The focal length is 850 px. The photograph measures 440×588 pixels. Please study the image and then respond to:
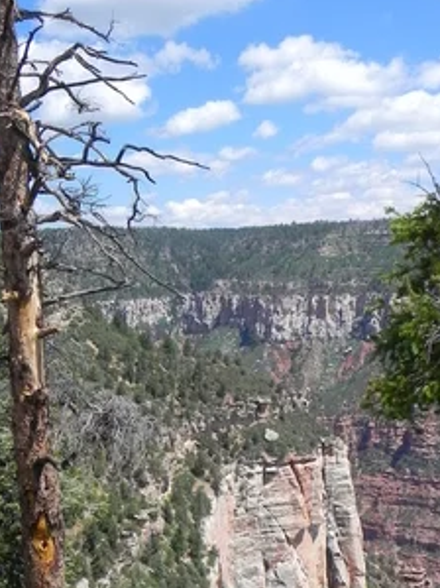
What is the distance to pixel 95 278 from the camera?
6704 mm

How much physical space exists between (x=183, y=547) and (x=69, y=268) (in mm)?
34202

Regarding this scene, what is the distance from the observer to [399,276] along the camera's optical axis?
6.32 metres

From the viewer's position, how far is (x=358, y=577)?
6110cm

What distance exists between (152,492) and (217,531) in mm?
5777

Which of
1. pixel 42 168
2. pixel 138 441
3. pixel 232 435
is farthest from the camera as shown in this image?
pixel 232 435

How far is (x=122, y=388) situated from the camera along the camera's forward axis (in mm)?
36728

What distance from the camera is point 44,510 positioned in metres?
5.72

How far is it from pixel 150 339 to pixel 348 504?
21.2m

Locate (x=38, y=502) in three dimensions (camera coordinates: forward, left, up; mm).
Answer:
(5707, 1253, -1435)

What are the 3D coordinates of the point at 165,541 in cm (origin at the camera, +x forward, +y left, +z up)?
(3688, 239, -1100)

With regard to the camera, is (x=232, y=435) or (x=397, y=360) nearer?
(x=397, y=360)

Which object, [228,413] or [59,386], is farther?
[228,413]

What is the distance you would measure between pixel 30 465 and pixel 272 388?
48993 mm

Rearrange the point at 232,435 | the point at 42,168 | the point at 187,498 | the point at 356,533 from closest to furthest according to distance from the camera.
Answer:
1. the point at 42,168
2. the point at 187,498
3. the point at 232,435
4. the point at 356,533

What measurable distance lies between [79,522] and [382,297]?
377 inches

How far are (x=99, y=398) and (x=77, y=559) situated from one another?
1055 cm

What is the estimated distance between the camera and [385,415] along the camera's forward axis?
6.34m

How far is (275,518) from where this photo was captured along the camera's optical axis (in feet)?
162

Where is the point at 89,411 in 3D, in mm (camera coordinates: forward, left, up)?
(7092, 1105, -998)

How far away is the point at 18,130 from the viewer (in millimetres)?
5603

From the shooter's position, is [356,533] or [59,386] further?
[356,533]

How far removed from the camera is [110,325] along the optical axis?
4934cm
